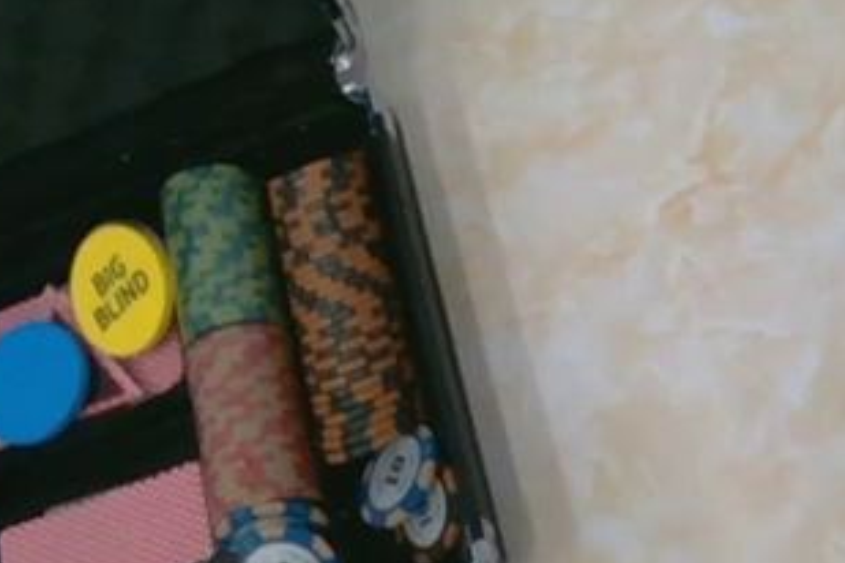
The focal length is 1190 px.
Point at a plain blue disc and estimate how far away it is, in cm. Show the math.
Position in the image: (34, 381)
Edge pixels: (32, 323), (32, 444)
Size in the image = 444 - 323 = 121 px
Actual size ≈ 4.9 cm
Distance = focal length * actual size / size in the image = 1190 * 4.9 / 121 = 48.2 cm
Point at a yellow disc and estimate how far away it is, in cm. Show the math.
Position in the image: (121, 271)
Edge pixels: (123, 225), (123, 356)
Size in the image = 356 - 225 = 131 px
Actual size ≈ 5.0 cm
Distance = focal length * actual size / size in the image = 1190 * 5.0 / 131 = 45.4 cm
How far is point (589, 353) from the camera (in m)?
0.440
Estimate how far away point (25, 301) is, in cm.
48.2
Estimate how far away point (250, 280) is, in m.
0.432
